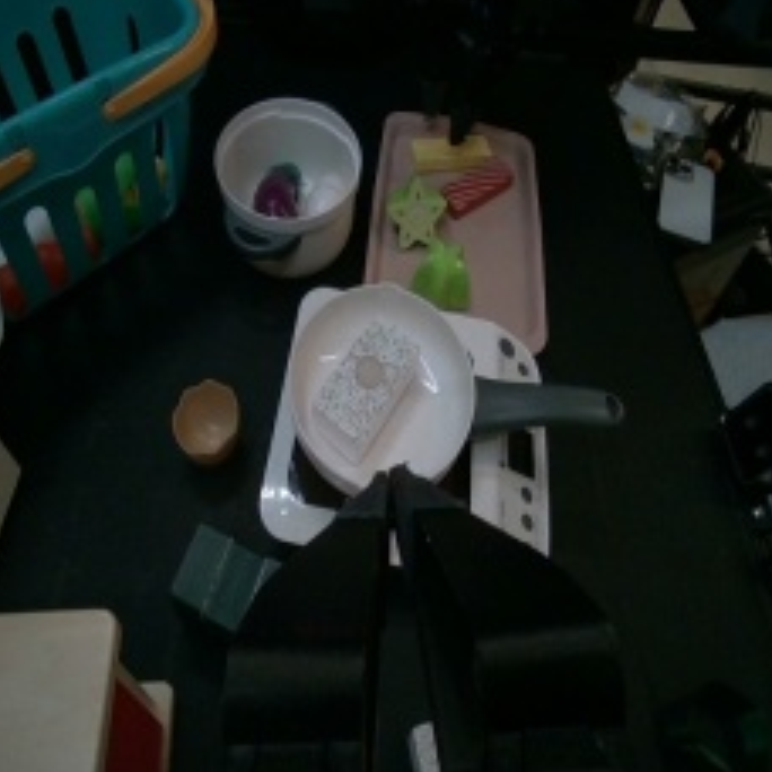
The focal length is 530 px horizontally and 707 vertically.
Q: What's the minimum gripper opening that fits around the small brown cup at pixel [204, 418]? No need to be exact.
A: 45 millimeters
Q: I'm trying to figure out if the white pan at pixel [441, 404] or the white bowl at pixel [286, 181] is closer to the camera. Which?
A: the white pan
Q: I'd like to know which is nearer the camera: the small brown cup at pixel [204, 418] or the egg block at pixel [438, 154].
A: the small brown cup
